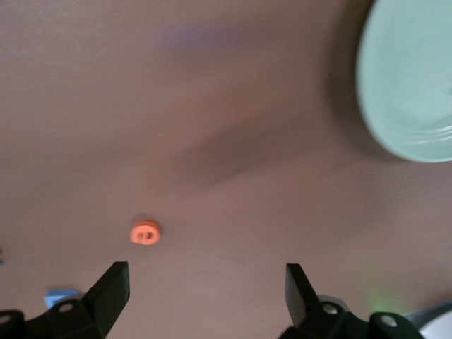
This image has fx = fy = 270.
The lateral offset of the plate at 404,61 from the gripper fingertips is 15.4 cm to the right.
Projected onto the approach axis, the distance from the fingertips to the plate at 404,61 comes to 7.0 cm.
